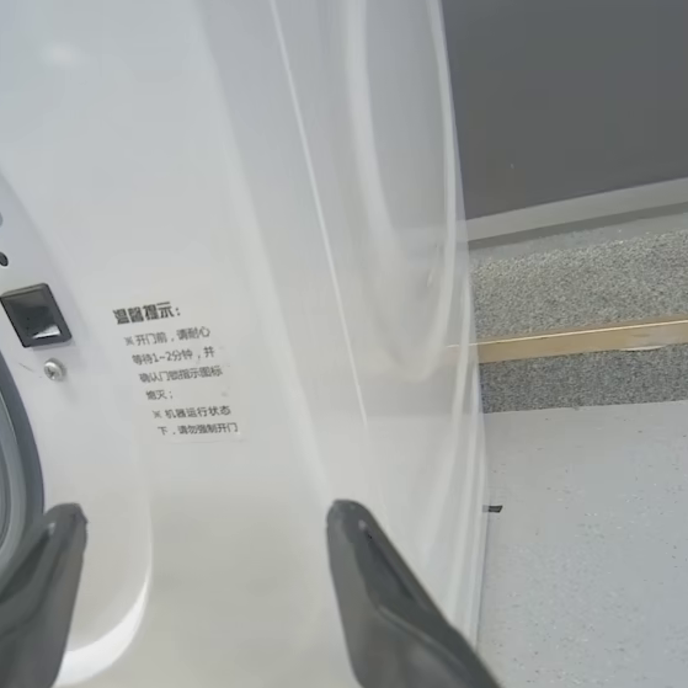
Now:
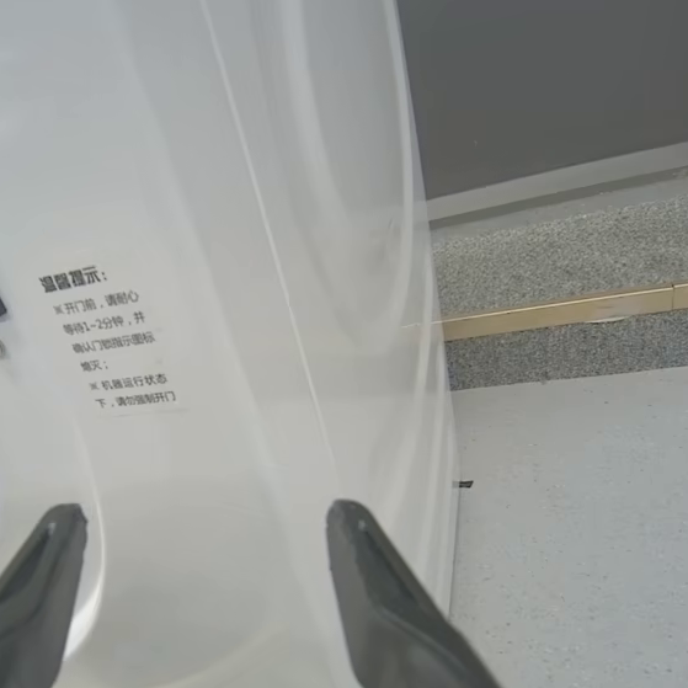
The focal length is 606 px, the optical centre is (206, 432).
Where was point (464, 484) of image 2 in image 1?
[494, 508]
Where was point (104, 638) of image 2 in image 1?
[140, 651]
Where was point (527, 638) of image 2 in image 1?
[555, 668]
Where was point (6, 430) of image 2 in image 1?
[60, 448]
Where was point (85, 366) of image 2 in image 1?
[150, 394]
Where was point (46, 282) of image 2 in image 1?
[119, 314]
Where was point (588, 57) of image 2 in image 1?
[630, 83]
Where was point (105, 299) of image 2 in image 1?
[176, 333]
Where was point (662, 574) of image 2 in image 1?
out of view
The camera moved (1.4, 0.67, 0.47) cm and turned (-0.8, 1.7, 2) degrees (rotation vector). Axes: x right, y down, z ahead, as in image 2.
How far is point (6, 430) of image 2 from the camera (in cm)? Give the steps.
Same point in image 1: (60, 448)
Lens distortion: small
Without the rotation = (60, 448) rotated by (0.8, -1.7, -2) degrees = (41, 445)
Parallax in x = 41 - 6 = 35 px
Pixels from centre = 41 - 206 = -165 px
Depth = (focal length * move right - pixels from centre * move ahead) / parallax = (606 * 1.4 - (-165) * 0.47) / 35 = (848.4 - (-77.55)) / 35 = 925.95 / 35 = 26.5 cm
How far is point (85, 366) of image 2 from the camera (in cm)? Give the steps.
Same point in image 1: (150, 394)
Lens distortion: small
Without the rotation = (150, 394) rotated by (0.8, -1.7, -2) degrees = (130, 388)
Parallax in x = 130 - 85 = 45 px
Pixels from centre = 130 - 206 = -76 px
Depth = (focal length * move right - pixels from centre * move ahead) / parallax = (606 * 1.4 - (-76) * 0.47) / 45 = (848.4 - (-35.72)) / 45 = 884.12 / 45 = 19.6 cm
